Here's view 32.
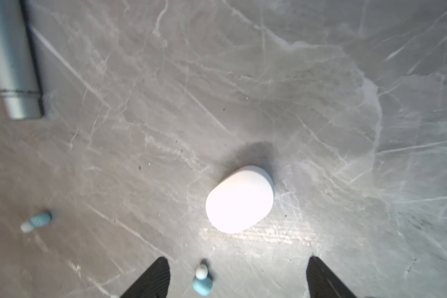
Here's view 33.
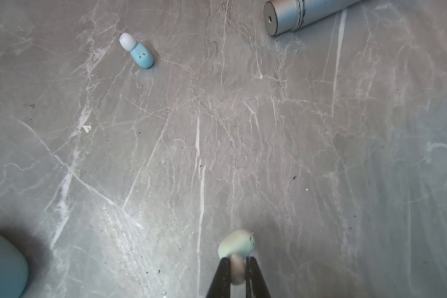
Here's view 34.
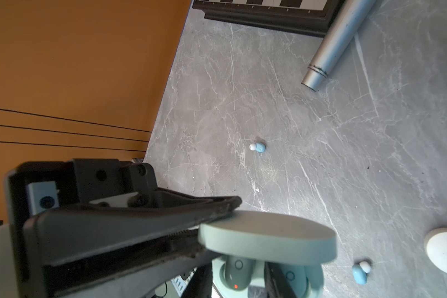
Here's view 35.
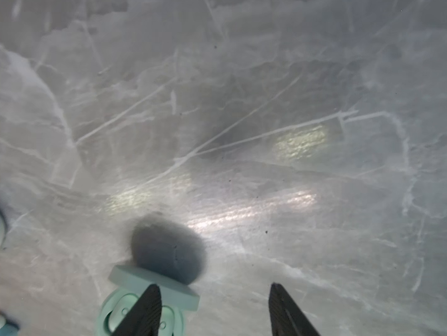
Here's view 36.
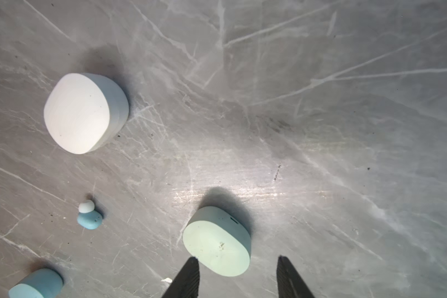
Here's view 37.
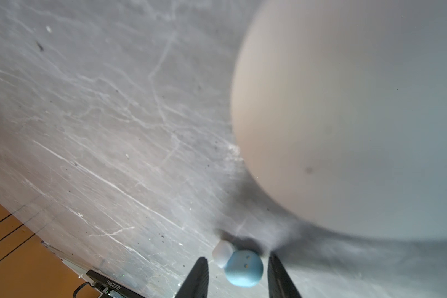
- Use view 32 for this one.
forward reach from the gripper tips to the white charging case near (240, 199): 5 cm
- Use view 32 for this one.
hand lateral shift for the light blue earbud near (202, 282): left: 3 cm
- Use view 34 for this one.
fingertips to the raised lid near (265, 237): right: 1 cm; up: 3 cm; back: 1 cm
